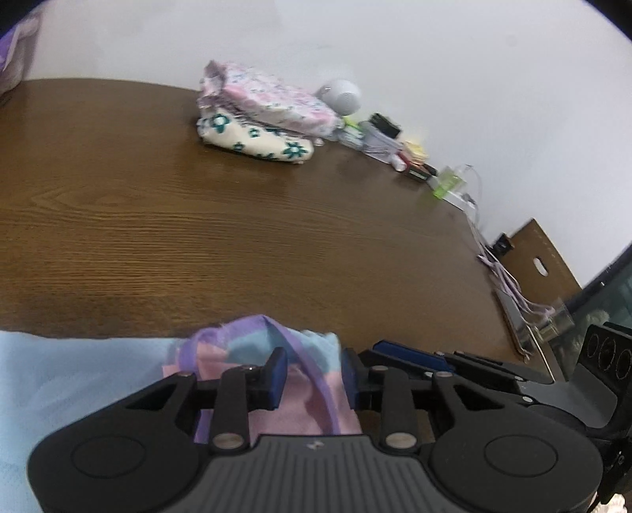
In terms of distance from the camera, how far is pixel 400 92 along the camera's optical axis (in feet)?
1.946

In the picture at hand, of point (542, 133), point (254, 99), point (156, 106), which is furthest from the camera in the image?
point (542, 133)

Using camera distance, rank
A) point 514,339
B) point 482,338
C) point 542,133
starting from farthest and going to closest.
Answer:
point 542,133 → point 514,339 → point 482,338

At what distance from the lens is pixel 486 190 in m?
1.064

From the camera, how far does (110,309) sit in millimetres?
156

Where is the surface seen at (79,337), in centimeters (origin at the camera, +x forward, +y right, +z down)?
(13.3, -14.3, 3.1)

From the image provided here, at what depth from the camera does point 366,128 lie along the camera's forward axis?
0.613 metres

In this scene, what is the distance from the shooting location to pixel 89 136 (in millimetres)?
224

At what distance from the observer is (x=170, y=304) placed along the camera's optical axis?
18.3 centimetres

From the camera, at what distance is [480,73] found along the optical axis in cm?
57.0

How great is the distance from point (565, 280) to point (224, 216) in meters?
1.293

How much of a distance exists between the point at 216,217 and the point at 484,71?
2.795 feet

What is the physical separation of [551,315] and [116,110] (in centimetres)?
92.2

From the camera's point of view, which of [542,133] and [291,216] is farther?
[542,133]

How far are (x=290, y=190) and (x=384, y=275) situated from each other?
0.156m

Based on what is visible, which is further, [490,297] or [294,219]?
[490,297]

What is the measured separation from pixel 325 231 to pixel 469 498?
314mm

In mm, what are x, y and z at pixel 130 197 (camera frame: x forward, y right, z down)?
(214, -165, -78)

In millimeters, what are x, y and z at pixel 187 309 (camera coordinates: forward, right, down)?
(189, -88, 16)

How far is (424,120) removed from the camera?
68.8cm

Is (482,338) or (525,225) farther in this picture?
(525,225)

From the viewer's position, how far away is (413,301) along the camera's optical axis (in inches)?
13.67

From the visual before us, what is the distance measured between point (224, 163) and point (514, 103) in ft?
3.273
